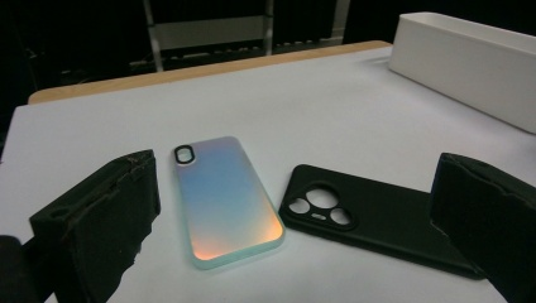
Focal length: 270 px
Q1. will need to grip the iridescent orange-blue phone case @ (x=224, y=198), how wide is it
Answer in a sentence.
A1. A gripper closing on the iridescent orange-blue phone case @ (x=224, y=198) needs an opening of about 7.4cm.

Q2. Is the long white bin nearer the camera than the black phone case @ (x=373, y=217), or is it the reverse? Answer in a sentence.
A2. Comparing the long white bin and the black phone case @ (x=373, y=217), the smaller distance from the camera belongs to the black phone case.

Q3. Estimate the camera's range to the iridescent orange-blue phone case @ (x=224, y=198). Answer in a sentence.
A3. The estimated depth of the iridescent orange-blue phone case @ (x=224, y=198) from the camera is 23.9cm.

